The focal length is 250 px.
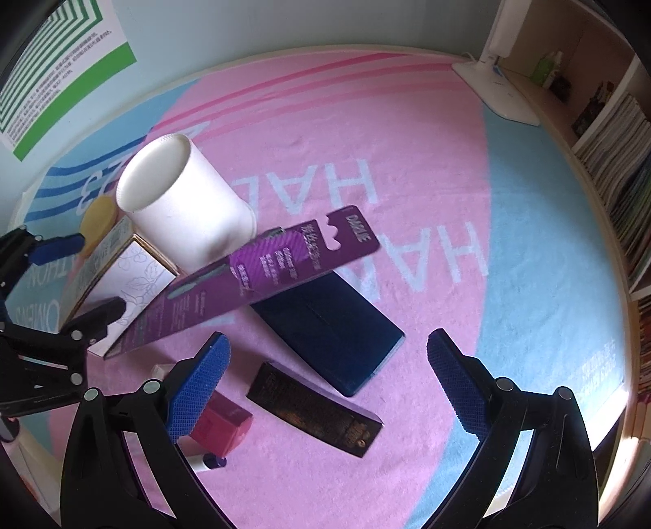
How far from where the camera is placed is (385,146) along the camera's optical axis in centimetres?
20.5

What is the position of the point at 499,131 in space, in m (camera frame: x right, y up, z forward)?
(0.211, 0.166, 0.222)

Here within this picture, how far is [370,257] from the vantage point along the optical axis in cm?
17.1

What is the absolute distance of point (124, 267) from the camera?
0.373 ft

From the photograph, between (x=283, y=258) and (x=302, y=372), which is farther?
(x=302, y=372)

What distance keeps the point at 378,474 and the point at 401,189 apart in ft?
0.707

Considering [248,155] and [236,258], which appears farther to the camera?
[248,155]

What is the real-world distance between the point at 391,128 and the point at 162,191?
0.685 feet

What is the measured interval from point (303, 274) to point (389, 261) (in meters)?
0.074

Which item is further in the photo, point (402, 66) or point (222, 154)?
point (402, 66)

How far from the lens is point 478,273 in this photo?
0.545ft

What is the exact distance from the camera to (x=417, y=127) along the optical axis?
0.706 ft

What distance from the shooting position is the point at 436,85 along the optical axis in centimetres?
24.8

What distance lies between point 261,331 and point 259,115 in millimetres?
216

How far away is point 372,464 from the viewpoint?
12.5 cm

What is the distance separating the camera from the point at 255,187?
0.192 meters

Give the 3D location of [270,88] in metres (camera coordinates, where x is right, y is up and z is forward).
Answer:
(-0.071, 0.216, 0.242)
